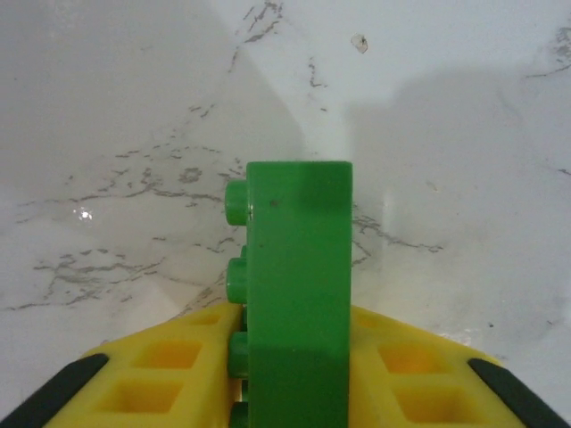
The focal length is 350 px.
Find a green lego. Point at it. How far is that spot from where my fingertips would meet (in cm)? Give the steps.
Where the fingertips would meet: at (287, 321), depth ≈ 9.5 cm
Green lego: at (290, 274), depth ≈ 6.5 cm
Ahead = object depth - fingertip depth = 6.5 - 9.5 = -3.0 cm
Right of the fingertips ≈ 0.0 cm
Down from the fingertips ≈ -1.8 cm
Straight-line distance = √(ahead² + right² + down²) = √((-3.0)² + 0.0² + (-1.8)²) = 3.5 cm
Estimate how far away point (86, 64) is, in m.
0.088
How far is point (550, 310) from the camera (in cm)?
10.3
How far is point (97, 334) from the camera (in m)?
0.093
